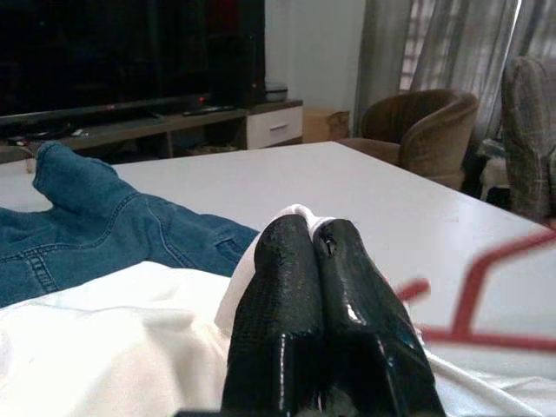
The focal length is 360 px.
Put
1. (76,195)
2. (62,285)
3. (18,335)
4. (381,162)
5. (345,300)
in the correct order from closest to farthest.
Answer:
1. (345,300)
2. (18,335)
3. (62,285)
4. (76,195)
5. (381,162)

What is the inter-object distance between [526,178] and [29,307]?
0.950 metres

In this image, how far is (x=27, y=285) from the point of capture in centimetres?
25.8

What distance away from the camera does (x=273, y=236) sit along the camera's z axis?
0.084 m

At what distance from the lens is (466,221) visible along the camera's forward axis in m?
0.407

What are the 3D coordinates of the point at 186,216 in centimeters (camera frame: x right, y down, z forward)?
(-10.2, 0.7, 38.0)

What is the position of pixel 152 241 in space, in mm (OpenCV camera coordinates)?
(-120, 29, 330)

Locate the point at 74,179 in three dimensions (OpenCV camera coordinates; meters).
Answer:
(-0.218, -0.033, 0.369)

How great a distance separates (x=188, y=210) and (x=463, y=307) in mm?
289

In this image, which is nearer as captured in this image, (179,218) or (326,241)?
(326,241)

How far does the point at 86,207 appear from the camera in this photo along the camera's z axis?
0.362m

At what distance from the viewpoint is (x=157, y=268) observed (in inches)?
9.53

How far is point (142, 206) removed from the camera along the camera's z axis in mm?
351

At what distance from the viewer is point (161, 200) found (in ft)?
1.325

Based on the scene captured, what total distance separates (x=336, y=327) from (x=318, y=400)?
1.4 centimetres

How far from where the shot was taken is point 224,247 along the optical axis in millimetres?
322

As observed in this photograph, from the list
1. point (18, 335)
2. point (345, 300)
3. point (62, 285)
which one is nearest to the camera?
point (345, 300)

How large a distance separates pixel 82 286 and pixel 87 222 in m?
0.179

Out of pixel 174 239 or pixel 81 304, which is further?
pixel 174 239

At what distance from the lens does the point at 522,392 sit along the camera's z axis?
0.184 meters

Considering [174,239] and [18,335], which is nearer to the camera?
[18,335]

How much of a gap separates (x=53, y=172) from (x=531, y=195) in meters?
0.933

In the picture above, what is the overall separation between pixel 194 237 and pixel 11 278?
0.144 metres
